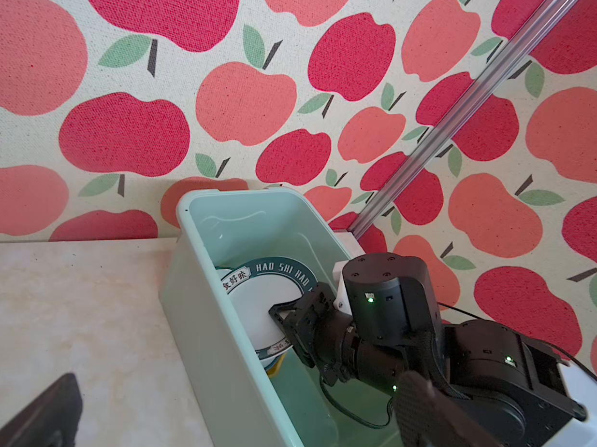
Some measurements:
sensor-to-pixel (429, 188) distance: 0.898 metres
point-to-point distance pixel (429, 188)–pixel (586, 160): 0.279 metres
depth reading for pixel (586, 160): 0.701 metres
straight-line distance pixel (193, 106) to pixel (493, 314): 0.758 metres
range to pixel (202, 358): 0.414 metres
